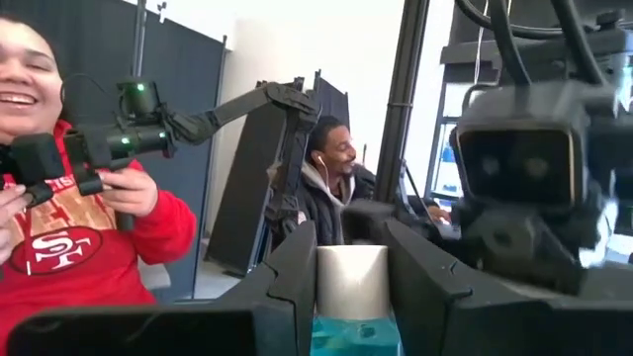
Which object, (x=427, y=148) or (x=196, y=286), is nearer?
(x=196, y=286)

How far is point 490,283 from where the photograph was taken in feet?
0.21

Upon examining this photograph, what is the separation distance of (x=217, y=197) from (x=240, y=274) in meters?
0.79

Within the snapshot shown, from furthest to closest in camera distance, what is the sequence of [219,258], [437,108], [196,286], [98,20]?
[437,108] > [219,258] > [196,286] > [98,20]

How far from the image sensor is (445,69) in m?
3.05

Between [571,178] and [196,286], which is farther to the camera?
[196,286]

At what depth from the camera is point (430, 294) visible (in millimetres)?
66

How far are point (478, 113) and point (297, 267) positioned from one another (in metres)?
0.11

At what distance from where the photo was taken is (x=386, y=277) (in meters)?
0.09

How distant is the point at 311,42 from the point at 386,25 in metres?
0.71

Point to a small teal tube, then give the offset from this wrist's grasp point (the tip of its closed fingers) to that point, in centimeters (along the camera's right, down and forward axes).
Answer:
(355, 298), offset (-0.2, 1.4, -2.4)

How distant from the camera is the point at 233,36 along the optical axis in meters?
3.17

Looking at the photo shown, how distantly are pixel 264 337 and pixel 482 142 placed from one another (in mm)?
124

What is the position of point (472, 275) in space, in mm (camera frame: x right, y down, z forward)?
(32, 21, 67)

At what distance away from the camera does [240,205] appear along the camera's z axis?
2.84 metres

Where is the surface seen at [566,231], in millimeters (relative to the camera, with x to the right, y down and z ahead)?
(98, 22, 127)

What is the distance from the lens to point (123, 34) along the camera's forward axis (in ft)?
5.97

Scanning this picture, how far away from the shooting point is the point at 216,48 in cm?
229.5
